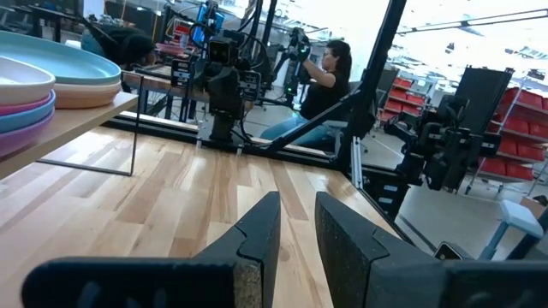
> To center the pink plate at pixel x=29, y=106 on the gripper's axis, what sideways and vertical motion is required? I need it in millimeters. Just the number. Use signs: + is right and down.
-163, -26
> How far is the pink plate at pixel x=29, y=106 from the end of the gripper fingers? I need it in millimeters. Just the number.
180
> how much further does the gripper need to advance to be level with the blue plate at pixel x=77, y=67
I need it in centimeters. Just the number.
31.8
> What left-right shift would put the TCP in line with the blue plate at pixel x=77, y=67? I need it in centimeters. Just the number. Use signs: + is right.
-29.7
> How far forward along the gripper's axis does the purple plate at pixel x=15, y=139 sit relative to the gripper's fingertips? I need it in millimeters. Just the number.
62
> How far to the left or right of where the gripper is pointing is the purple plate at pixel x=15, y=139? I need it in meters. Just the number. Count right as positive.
-0.168
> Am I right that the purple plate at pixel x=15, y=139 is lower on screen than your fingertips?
no
